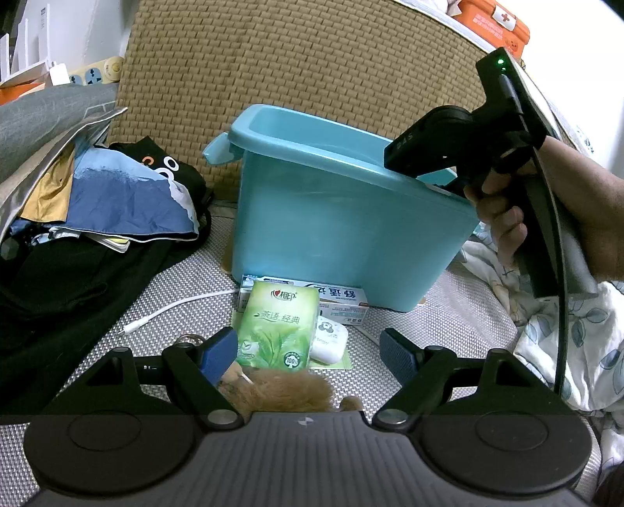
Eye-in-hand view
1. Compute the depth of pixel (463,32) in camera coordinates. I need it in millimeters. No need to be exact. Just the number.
347
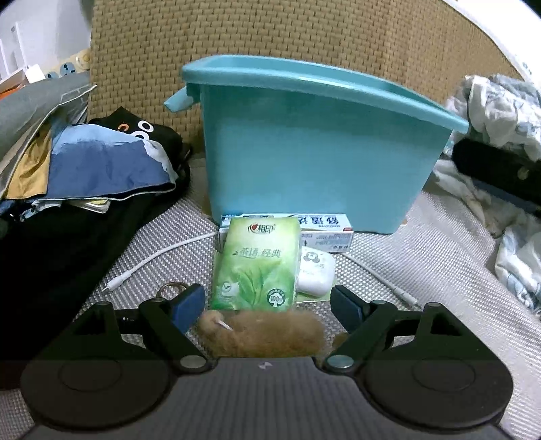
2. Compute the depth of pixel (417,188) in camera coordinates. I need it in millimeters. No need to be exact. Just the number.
227
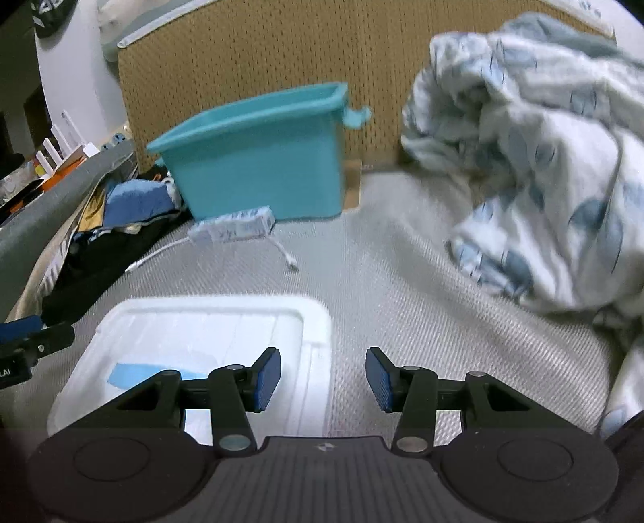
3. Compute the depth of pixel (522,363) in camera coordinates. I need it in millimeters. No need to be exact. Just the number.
171
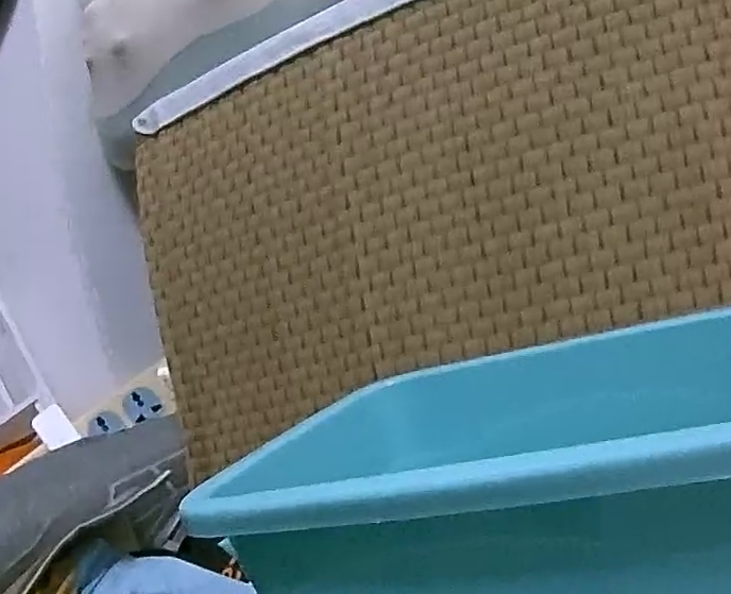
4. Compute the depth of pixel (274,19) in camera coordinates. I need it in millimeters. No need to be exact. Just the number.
655
